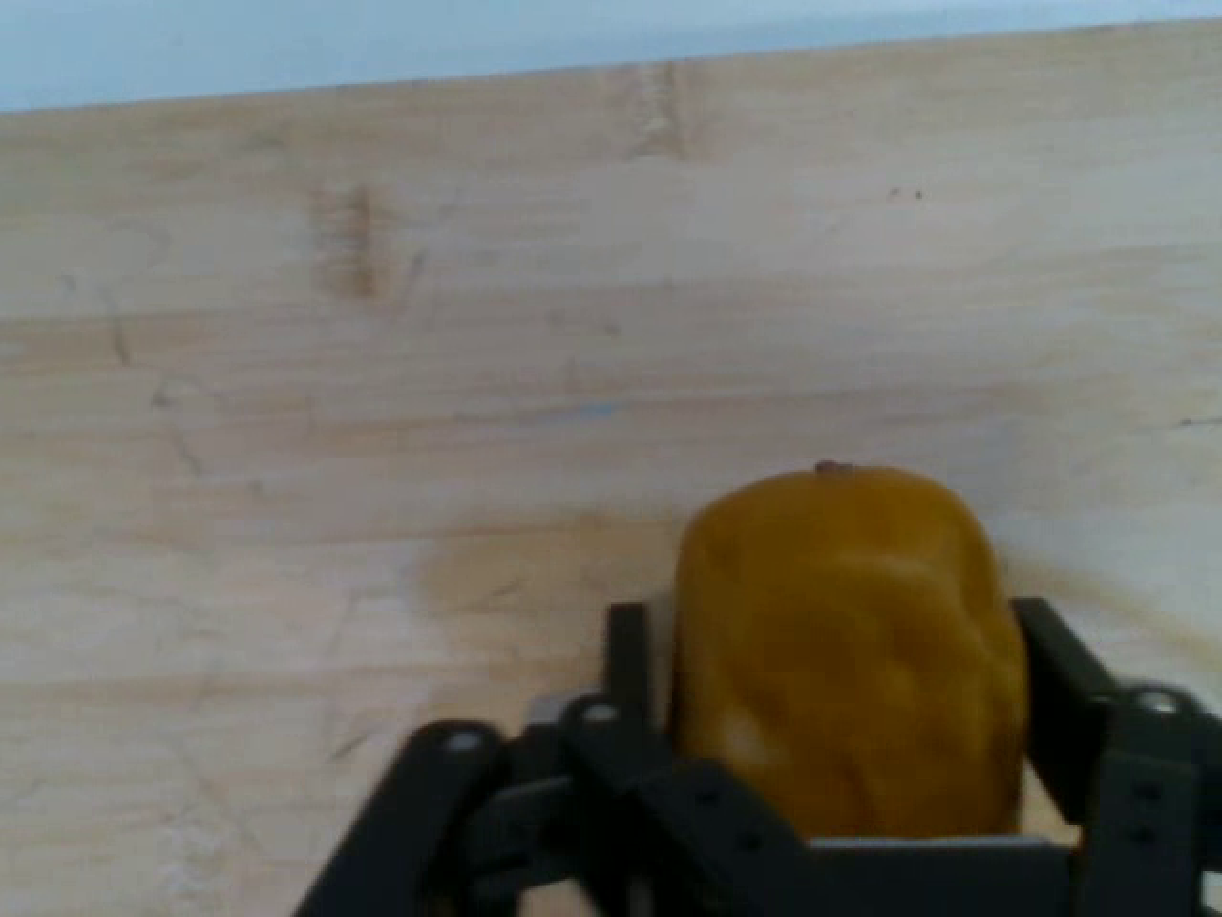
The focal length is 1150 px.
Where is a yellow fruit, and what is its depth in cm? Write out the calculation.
Pixel: (850, 650)
Opposite edges: (676, 649), (1024, 649)
Size in pixels = 1024 − 676 = 348 px
True size ≈ 4.8 cm
Distance = focal length × true size ÷ size in pixels = 1150 × 4.8 ÷ 348 = 15.9 cm
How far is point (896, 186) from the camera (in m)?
0.238
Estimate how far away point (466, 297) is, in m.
0.240
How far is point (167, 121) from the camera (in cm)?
25.3
